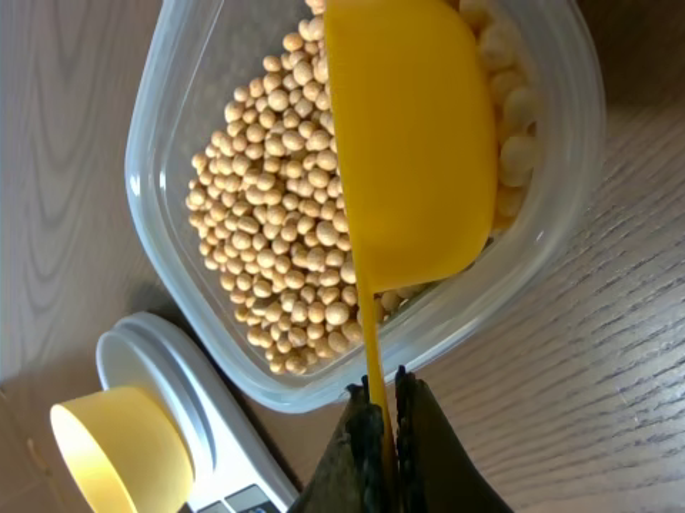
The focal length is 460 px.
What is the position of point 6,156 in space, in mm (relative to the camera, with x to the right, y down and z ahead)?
(-343, -103, 499)

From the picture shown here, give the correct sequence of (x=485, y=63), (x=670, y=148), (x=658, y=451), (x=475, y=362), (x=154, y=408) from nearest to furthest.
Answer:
(x=485, y=63), (x=670, y=148), (x=658, y=451), (x=475, y=362), (x=154, y=408)

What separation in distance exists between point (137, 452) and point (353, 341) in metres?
0.23

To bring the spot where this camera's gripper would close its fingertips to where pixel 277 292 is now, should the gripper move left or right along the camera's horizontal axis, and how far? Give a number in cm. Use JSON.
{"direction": "left", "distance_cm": 3.1}

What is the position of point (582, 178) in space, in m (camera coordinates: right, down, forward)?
(0.044, -0.014, 0.082)

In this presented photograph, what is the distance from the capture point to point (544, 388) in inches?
6.87

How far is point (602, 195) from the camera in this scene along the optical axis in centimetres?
13.9

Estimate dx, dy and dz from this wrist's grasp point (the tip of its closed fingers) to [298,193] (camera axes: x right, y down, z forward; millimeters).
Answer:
(-22, -56, 62)

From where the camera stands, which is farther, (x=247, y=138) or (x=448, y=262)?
(x=247, y=138)

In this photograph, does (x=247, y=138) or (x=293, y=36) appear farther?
(x=247, y=138)

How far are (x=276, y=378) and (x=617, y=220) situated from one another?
125mm

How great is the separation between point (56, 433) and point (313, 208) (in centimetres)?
32.5

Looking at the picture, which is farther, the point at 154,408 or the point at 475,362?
the point at 154,408

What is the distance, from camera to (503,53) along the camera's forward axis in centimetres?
9.0

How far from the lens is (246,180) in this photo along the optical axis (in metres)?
0.17

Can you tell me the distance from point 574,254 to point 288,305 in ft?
0.33

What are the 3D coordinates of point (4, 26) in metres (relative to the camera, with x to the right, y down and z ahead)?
(-0.273, -0.187, 0.395)

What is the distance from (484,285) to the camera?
0.326 feet

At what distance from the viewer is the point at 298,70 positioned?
0.14 metres

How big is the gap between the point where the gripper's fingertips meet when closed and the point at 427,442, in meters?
0.03

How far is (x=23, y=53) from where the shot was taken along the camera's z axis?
0.39 meters

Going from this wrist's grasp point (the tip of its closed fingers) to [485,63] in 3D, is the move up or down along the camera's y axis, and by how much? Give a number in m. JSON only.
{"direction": "up", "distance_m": 0.074}

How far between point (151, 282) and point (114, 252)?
2.19 inches

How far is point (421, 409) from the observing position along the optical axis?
0.08 meters

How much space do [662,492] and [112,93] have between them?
1.208 feet

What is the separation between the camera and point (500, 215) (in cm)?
9.7

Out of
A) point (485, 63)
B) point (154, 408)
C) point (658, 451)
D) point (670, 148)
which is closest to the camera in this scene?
point (485, 63)
